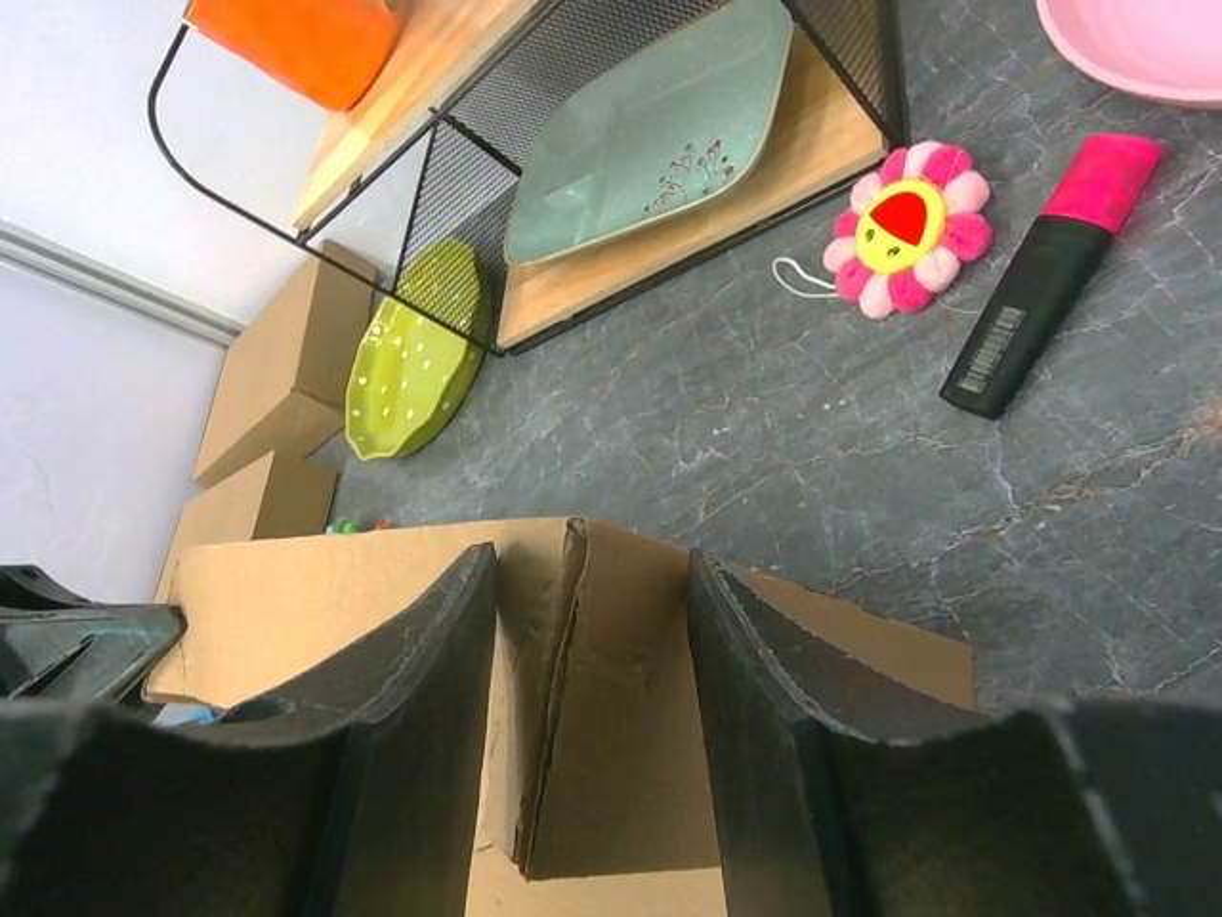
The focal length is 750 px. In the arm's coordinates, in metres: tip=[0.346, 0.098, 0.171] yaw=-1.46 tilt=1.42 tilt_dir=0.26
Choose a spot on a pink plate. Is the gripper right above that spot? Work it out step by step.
Pink plate: at (1152, 48)
Spot straight below the gripper: (598, 564)
Error right in the picture ≈ 0.127 m
Error up in the picture ≈ 0.198 m
Picture right, in the arm's axes = (cos(yaw), sin(yaw)) = (cos(-1.46), sin(-1.46)) = (0.111, -0.994)
Picture up, in the arm's axes = (-sin(yaw), cos(yaw)) = (0.994, 0.111)
Move = error right × picture right + error up × picture up = 0.127 × (0.111, -0.994) + 0.198 × (0.994, 0.111) = (0.211, -0.104) m
Goal = tip + move = (0.346, 0.098) + (0.211, -0.104) = (0.557, -0.006) m
Length of the move = √(0.211² + (-0.104)²) = 0.235 m
Lined up (within 0.02 m)? 0.235 ≥ 0.02, so no
